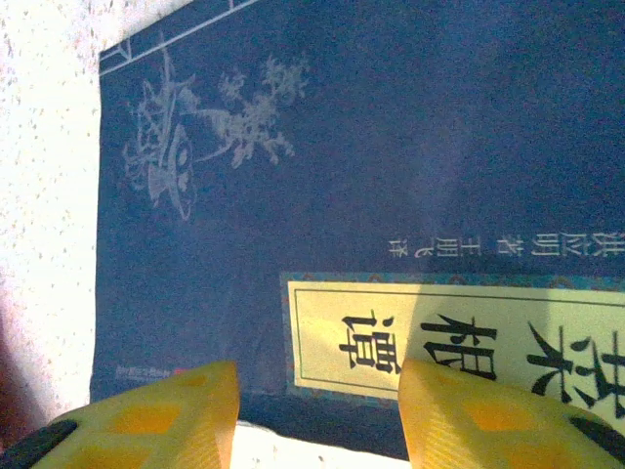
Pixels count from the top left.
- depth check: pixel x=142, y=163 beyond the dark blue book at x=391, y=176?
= yes
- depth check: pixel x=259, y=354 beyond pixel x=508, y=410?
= yes
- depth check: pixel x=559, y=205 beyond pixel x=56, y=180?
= no
